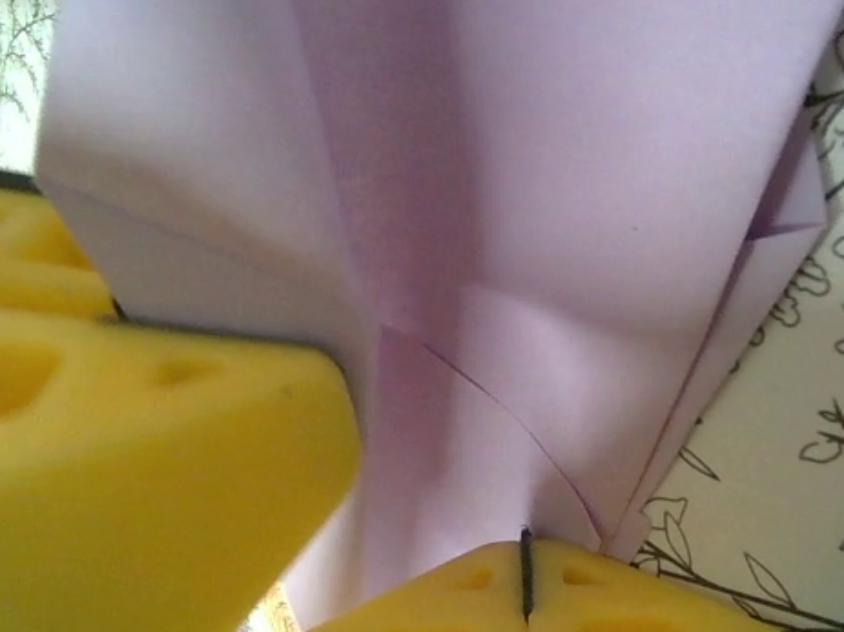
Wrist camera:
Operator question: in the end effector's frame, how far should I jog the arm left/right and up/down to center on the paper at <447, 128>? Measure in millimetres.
left by 9mm and up by 57mm

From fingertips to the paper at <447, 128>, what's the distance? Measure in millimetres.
58mm

